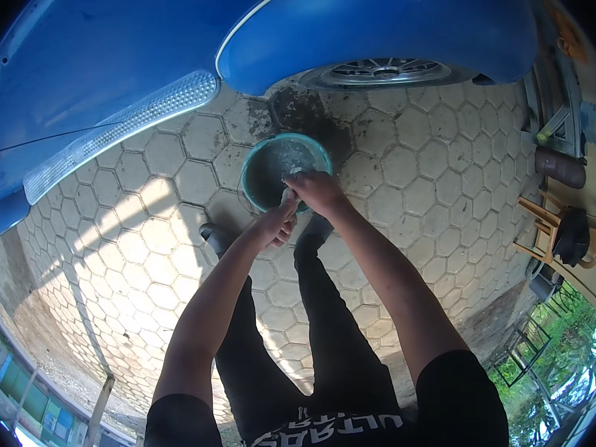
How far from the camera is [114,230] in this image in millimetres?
926

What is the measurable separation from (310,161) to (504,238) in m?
1.64

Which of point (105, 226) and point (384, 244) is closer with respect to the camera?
point (384, 244)

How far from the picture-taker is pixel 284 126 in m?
0.88

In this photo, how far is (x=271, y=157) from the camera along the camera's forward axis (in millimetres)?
854

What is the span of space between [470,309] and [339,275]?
4.603 feet

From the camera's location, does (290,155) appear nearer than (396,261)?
No

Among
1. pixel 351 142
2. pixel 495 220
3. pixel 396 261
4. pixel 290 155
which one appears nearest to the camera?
pixel 396 261

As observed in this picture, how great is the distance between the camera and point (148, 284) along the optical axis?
107.2cm

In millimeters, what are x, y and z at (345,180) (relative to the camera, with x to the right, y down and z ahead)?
(210, -189, 990)

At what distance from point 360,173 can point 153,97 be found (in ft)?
2.85

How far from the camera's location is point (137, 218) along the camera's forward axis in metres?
0.93

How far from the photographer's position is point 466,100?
843 millimetres

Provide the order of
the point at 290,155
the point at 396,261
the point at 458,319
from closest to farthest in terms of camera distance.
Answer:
the point at 396,261
the point at 290,155
the point at 458,319

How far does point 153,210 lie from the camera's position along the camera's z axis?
927 millimetres

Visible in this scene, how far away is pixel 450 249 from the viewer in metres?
1.20

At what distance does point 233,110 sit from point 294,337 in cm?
130.9

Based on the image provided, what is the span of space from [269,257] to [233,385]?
68.7cm

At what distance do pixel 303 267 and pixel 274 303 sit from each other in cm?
44.7

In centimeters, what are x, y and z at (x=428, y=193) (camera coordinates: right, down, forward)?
(67.7, -16.4, 104.5)

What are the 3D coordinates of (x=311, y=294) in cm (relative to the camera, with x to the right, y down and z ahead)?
(4.6, 23.4, 73.3)

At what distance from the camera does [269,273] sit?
113.4 cm
